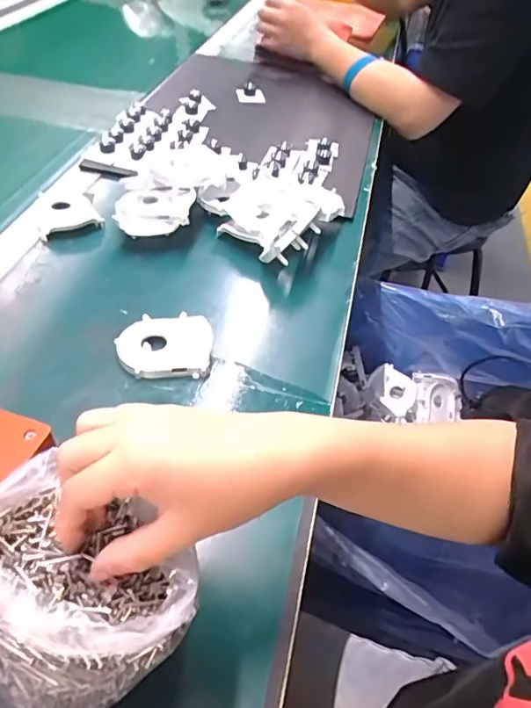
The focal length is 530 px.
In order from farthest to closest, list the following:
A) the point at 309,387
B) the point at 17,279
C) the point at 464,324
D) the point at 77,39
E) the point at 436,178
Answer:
the point at 77,39, the point at 436,178, the point at 464,324, the point at 17,279, the point at 309,387

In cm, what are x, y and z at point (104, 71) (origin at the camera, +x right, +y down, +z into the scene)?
(-42.6, -74.6, 139.4)

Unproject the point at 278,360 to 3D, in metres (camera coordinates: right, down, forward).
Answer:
(0.012, 0.006, 0.482)

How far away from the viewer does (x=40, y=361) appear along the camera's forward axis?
0.466 metres

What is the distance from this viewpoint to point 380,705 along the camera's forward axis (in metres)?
0.431

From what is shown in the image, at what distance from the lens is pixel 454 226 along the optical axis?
1.040 metres

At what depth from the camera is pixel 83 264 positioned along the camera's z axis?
0.556 metres

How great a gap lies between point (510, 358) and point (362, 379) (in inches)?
8.90

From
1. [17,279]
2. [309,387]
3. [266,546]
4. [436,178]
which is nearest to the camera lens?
[266,546]

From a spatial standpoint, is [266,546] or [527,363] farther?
[527,363]

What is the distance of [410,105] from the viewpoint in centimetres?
81.7

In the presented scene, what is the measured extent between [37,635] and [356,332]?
2.309ft

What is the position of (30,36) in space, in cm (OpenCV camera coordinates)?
(-58.3, -78.7, 130.9)

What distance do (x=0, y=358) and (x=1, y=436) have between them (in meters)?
0.160

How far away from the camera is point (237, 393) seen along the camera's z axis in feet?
1.486

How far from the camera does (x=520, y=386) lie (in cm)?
84.4

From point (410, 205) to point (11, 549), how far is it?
3.091ft

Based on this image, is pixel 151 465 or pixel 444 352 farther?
pixel 444 352

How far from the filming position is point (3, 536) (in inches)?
10.66

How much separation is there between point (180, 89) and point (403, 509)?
74.7 cm

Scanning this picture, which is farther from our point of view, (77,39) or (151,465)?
(77,39)

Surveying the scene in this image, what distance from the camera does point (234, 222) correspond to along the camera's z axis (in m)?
0.582

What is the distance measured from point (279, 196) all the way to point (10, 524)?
0.464m
